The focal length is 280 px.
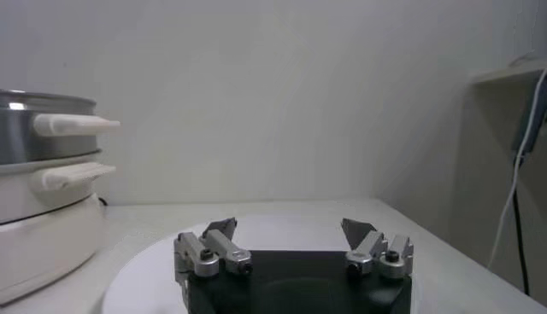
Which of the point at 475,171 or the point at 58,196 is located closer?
the point at 58,196

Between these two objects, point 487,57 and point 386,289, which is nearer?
point 386,289

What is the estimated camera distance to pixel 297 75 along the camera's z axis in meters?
0.638

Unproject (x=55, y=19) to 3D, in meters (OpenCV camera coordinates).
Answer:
(-0.487, -0.312, 0.621)

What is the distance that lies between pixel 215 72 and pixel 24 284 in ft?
1.627

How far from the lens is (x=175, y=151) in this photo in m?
0.665

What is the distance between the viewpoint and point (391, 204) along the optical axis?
26.83 inches

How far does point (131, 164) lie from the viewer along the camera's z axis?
2.195 feet

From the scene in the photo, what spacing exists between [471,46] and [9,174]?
32.53 inches

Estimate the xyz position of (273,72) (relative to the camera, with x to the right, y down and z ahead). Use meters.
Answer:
(-0.008, -0.199, 0.640)

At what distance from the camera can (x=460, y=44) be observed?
0.627 metres

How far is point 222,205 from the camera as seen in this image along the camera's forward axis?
2.138 feet

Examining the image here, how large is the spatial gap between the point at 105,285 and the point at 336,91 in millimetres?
550

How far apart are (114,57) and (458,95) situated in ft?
2.584

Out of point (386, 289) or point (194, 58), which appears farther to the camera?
point (194, 58)

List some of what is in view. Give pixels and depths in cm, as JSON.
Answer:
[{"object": "steamer", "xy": [43, 196], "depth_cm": 30.6}, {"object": "plate", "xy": [137, 274], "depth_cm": 29.7}]

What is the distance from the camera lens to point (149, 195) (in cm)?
68.0

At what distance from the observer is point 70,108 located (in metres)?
0.331
